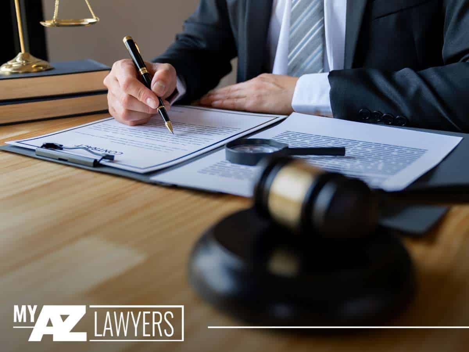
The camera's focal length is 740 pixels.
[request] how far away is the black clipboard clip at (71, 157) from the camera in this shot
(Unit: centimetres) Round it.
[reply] ~83 centimetres.
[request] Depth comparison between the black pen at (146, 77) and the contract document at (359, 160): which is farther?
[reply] The black pen.
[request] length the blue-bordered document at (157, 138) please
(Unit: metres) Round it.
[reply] ~0.34 metres.
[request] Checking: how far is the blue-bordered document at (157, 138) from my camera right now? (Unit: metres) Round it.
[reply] ~0.91 metres.
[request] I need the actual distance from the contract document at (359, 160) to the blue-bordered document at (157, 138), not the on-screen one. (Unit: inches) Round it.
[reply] ~10 inches.
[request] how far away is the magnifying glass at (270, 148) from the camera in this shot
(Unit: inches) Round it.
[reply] ~32 inches.
